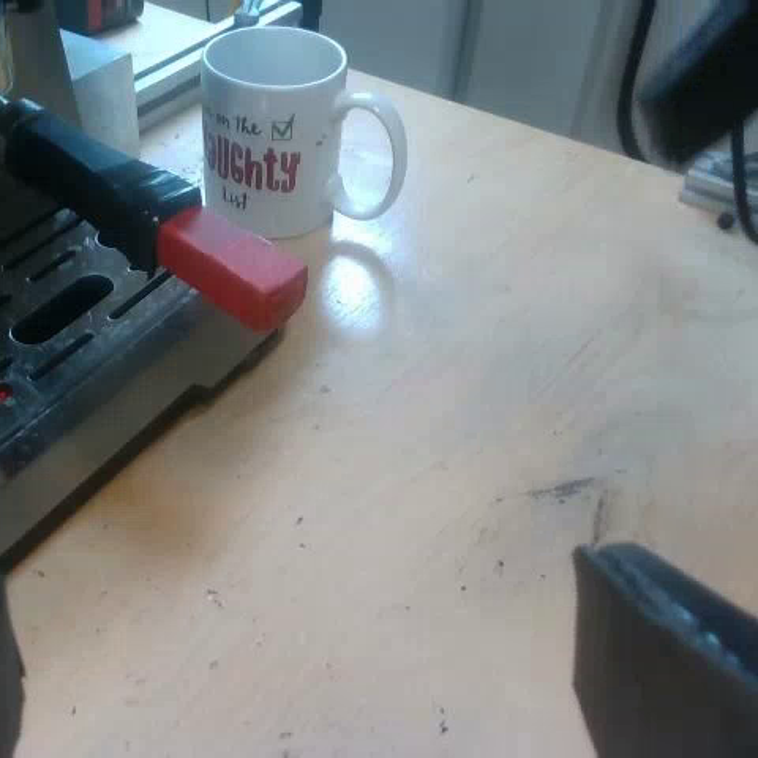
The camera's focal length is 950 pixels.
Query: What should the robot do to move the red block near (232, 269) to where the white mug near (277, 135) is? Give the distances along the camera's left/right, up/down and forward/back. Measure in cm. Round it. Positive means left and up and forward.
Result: (-2, +10, +23)
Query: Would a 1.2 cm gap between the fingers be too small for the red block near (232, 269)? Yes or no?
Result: yes
